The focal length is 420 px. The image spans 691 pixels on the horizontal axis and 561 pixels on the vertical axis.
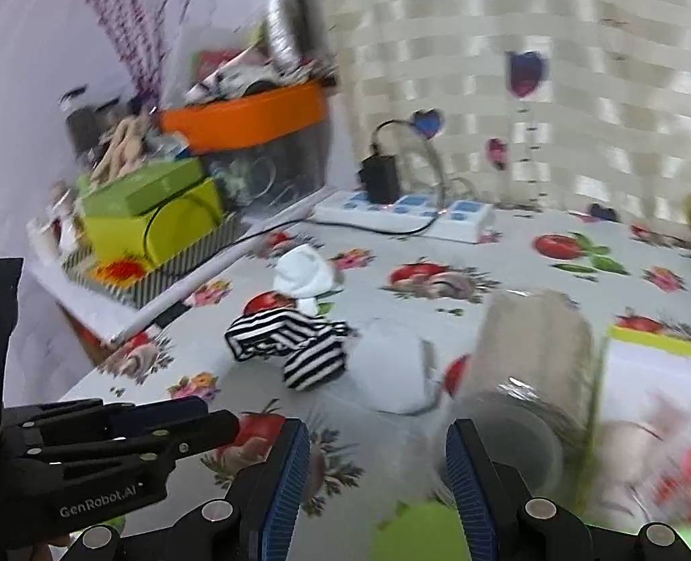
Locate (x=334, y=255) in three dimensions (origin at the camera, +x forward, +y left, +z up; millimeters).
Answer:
(523, 14, 32)

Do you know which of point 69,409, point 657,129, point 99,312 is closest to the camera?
point 69,409

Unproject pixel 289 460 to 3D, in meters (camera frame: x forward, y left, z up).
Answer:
(0.095, 0.014, -0.044)

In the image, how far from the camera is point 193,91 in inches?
23.39

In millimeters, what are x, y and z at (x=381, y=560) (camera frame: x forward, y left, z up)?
(149, -14, -121)

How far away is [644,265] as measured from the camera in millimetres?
401

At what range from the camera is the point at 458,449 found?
0.10 metres

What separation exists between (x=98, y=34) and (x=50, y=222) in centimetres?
52.3

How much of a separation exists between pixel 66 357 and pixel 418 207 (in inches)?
42.19

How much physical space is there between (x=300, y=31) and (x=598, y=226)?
23.26 inches

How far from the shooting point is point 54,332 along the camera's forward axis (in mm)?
967

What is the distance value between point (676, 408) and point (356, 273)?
35.7 cm

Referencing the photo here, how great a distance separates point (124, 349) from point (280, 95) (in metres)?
0.42

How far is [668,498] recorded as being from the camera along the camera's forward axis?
0.443ft

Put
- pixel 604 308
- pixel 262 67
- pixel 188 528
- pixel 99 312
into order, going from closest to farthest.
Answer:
pixel 188 528, pixel 604 308, pixel 99 312, pixel 262 67

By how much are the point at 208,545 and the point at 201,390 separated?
31.1 cm

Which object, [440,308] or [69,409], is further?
[440,308]

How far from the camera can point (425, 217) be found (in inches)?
20.61

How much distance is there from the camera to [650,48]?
33.4 centimetres

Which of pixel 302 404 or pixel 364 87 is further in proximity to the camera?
pixel 364 87

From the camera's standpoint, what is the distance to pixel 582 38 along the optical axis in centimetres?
36.9

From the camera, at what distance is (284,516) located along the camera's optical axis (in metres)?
0.08

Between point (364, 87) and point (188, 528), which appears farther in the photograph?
point (364, 87)
